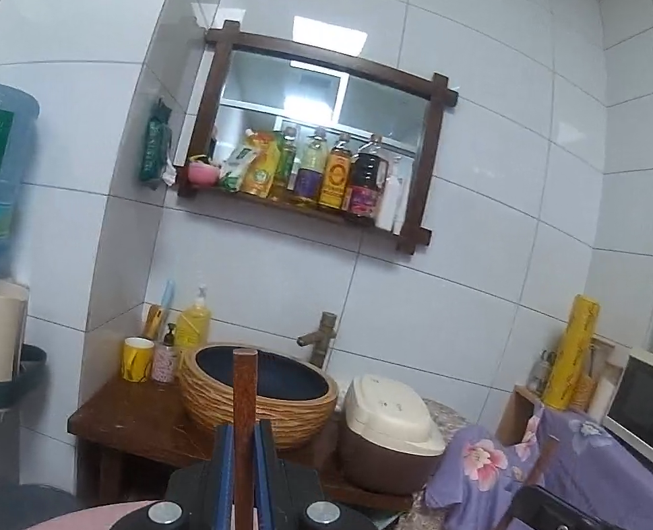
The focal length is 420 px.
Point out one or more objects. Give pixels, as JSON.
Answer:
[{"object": "brown chopstick", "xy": [243, 401]}]

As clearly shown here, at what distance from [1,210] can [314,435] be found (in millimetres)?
838

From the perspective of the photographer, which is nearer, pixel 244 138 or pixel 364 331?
pixel 244 138

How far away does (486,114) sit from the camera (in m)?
1.25

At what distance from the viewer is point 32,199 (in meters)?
0.73

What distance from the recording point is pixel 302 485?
8.3 cm

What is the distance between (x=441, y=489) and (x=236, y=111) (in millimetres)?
1156

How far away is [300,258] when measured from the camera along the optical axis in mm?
1215

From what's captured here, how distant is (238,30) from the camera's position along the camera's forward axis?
3.639 feet

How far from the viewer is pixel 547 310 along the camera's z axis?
1330 mm

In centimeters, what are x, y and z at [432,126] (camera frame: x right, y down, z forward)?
(33.9, -42.8, 120.2)

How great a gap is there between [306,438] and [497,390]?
2.650ft

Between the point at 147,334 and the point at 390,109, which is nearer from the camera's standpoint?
the point at 147,334

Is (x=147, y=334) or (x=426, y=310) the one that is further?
(x=426, y=310)

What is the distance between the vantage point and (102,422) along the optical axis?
0.74 meters

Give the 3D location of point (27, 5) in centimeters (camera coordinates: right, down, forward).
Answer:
(-68.4, -71.1, 68.7)

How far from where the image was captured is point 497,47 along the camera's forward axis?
49.08 inches

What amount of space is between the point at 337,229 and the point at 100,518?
0.97 m
